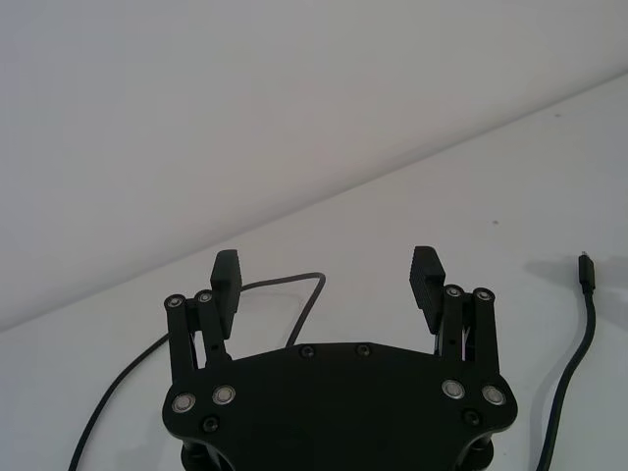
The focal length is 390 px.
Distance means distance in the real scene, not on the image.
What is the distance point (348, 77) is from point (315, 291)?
0.877 ft

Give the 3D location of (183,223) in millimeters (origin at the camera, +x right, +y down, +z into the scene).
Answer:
(-151, -16, 447)

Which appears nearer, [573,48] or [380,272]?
[380,272]

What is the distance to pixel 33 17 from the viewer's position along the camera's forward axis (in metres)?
0.319

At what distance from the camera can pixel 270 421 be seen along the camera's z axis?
102 millimetres

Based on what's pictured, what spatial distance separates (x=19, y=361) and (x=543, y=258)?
1.769 feet

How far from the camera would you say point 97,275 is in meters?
0.433

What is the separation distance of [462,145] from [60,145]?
51.2 centimetres

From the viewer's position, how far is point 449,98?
0.562 m

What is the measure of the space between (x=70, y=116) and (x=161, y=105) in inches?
3.22

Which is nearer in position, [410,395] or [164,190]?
[410,395]

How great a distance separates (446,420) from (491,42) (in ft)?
1.918

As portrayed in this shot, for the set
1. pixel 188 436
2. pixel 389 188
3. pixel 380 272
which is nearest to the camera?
pixel 188 436

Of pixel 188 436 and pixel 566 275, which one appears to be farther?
pixel 566 275

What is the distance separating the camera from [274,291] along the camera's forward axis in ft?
1.374

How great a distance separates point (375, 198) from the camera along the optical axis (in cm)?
50.8

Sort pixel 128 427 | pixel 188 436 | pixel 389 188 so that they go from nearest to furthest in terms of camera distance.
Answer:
pixel 188 436 < pixel 128 427 < pixel 389 188

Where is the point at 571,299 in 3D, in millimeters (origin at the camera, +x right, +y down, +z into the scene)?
(208, 50, 308)

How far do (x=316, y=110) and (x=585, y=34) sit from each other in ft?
1.499

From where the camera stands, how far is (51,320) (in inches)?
17.27

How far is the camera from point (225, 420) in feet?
0.338

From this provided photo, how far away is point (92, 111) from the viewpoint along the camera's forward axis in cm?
36.0

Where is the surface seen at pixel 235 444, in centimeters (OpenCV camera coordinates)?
(-2.0, 5.3, 9.8)
